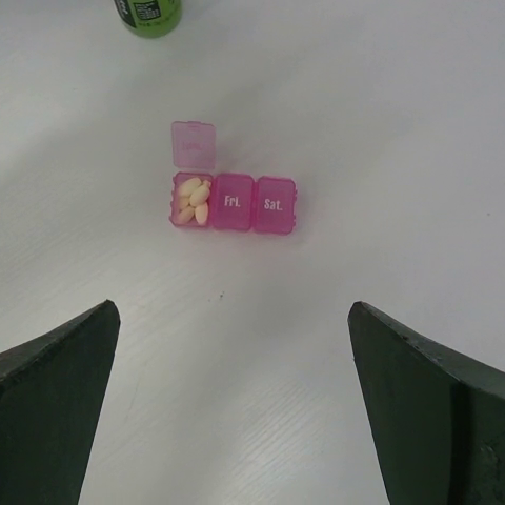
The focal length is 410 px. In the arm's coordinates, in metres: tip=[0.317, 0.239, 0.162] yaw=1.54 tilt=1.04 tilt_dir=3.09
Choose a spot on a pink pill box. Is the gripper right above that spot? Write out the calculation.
Pink pill box: pixel (243, 204)
Spot straight below the gripper: (229, 319)
Offset right in the picture ≈ 0.009 m
Offset up in the picture ≈ 0.078 m
Picture right, in the arm's axes = (cos(yaw), sin(yaw)) = (cos(1.54), sin(1.54)) = (0.031, 1.000)
Picture up, in the arm's axes = (-sin(yaw), cos(yaw)) = (-1.000, 0.031)
Move = offset right × picture right + offset up × picture up = 0.009 × (0.031, 1.000) + 0.078 × (-1.000, 0.031) = (-0.078, 0.011) m
Goal = tip + move = (0.317, 0.239) + (-0.078, 0.011) = (0.239, 0.250) m
Length of the move = √((-0.078)² + 0.011²) = 0.079 m
Lined up (within 0.02 m)? 0.079 ≥ 0.02, so no
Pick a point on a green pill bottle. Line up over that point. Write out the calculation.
Green pill bottle: pixel (155, 18)
Spot straight below the gripper: (229, 319)
Offset right in the picture ≈ -0.058 m
Offset up in the picture ≈ 0.218 m
Picture right, in the arm's axes = (cos(yaw), sin(yaw)) = (cos(1.54), sin(1.54)) = (0.031, 1.000)
Picture up, in the arm's axes = (-sin(yaw), cos(yaw)) = (-1.000, 0.031)
Move = offset right × picture right + offset up × picture up = -0.058 × (0.031, 1.000) + 0.218 × (-1.000, 0.031) = (-0.220, -0.051) m
Goal = tip + move = (0.317, 0.239) + (-0.220, -0.051) = (0.097, 0.188) m
Length of the move = √((-0.220)² + (-0.051)²) = 0.226 m
Lined up to begin with (within 0.02 m)? 0.226 ≥ 0.02, so no
